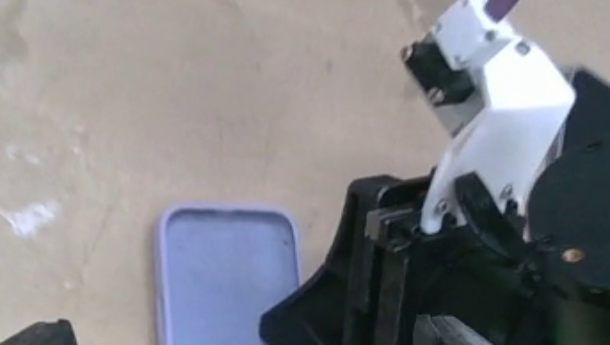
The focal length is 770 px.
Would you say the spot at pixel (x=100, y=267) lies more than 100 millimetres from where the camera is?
Yes
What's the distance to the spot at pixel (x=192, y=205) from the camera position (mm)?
About 375 millimetres
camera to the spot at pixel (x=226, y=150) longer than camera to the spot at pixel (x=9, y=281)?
Yes
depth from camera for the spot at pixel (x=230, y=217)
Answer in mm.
About 387 millimetres
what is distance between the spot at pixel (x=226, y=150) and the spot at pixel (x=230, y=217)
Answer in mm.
About 36 millimetres
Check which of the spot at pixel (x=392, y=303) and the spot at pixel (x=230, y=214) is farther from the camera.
The spot at pixel (x=230, y=214)
